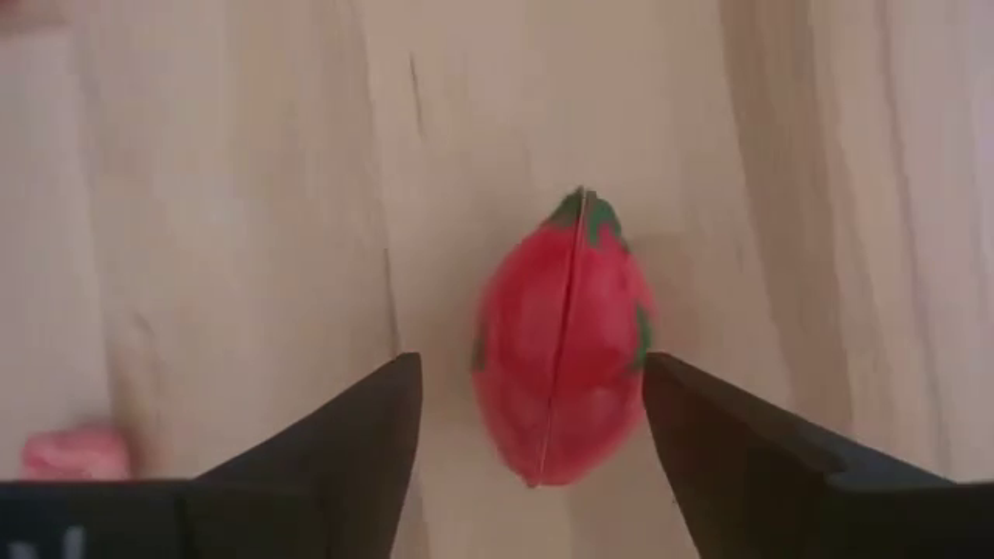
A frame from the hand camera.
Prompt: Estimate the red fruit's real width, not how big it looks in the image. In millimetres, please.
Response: around 45 millimeters

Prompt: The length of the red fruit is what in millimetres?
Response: around 73 millimeters

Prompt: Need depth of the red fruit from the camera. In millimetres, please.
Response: around 116 millimeters

